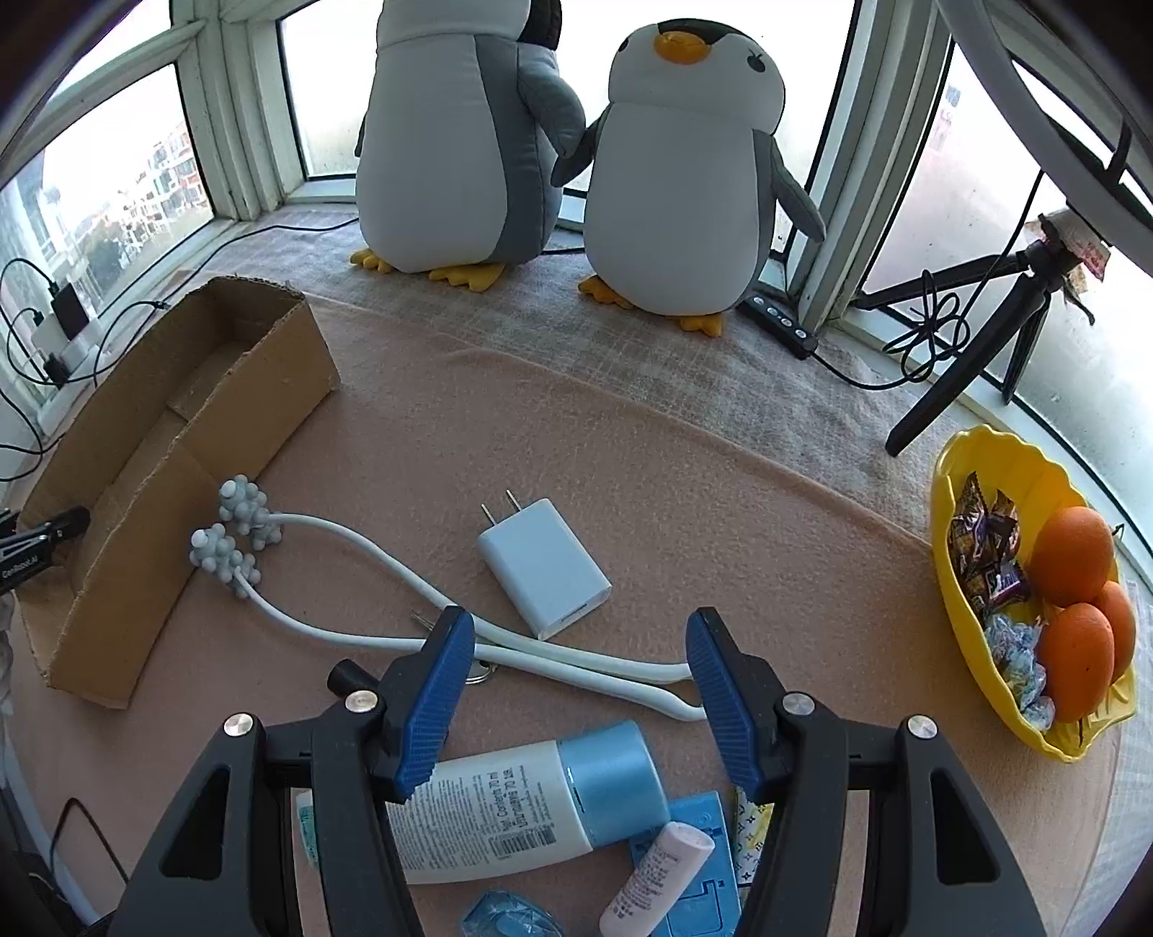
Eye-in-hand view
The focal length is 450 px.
<question>What's the biggest dimension of the white charger plug near [550, 577] (meters)? Tell me briefly.</question>
<answer>That's around 0.049 metres.</answer>
<question>What is the distance between the camera and the blue cap near [610, 773] (meters)? Tell me briefly.</question>
<answer>Estimated at 0.126 metres.</answer>
<question>What width must the gripper clear to close on the white charger plug near [550, 577] (meters)? Tell me briefly.</question>
<answer>0.034 metres, roughly.</answer>
<question>Find the depth of the white charger plug near [550, 577]. Measure in meters. Tell me briefly.</question>
<answer>Approximately 0.167 metres.</answer>
<question>Using depth, how far is the white charger plug near [550, 577] from the blue cap near [610, 773] (meters)? Tell me briefly.</question>
<answer>It comes to 0.075 metres.</answer>
